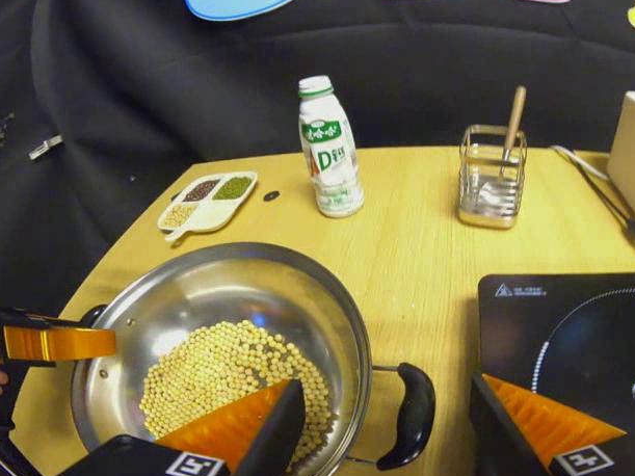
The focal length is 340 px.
Operator: I need to know if the milk bottle near 329,154 is closer than 6 inches to the camera. (yes/no)
Robot: no
Operator: Work out how much farther pixel 362,62 lies from the camera than the black induction cooktop near 631,368 does. Use inches. Leave out the unit.
Robot: 16.4
Operator: Taking depth into account, what's the distance between the milk bottle near 329,154 and the black induction cooktop near 631,368? Use inches. Leave out the unit.
Robot: 15.3
Operator: Is it pixel 387,288 or pixel 476,322 that's closer to the camera?
Robot: pixel 476,322
Operator: I want to know how far pixel 253,446 is from the camera. Use inches. Leave out the unit.
Robot: 3.5
Operator: Compute the depth of pixel 571,23 in camera coordinates. Use inches. Leave out the unit.
Robot: 14.3
Operator: Pixel 553,316 is how far from the camera? Use inches. Leave out the unit.
Robot: 8.0
Operator: Pixel 458,47 — depth? Use inches. Leave out the unit.
Robot: 19.1
